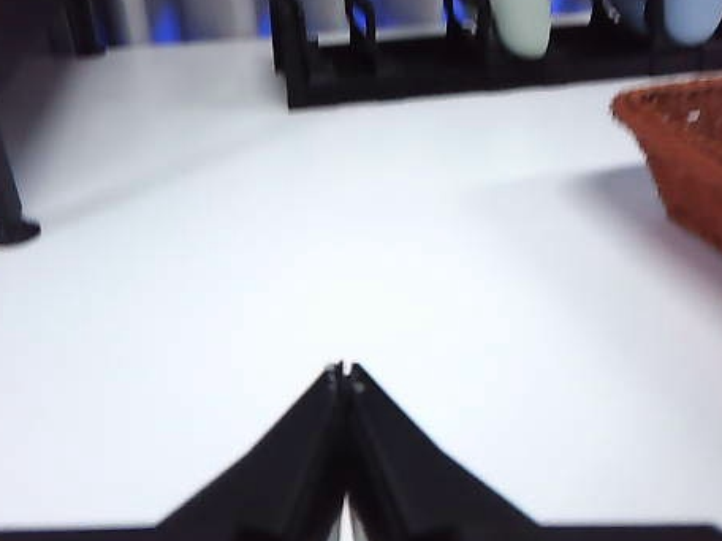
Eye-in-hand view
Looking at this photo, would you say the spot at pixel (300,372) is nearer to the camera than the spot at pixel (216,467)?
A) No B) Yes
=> A) No
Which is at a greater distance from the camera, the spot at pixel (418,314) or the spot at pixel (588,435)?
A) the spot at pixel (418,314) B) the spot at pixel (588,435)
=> A) the spot at pixel (418,314)
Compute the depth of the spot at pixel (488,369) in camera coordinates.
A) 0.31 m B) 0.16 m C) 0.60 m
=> A) 0.31 m
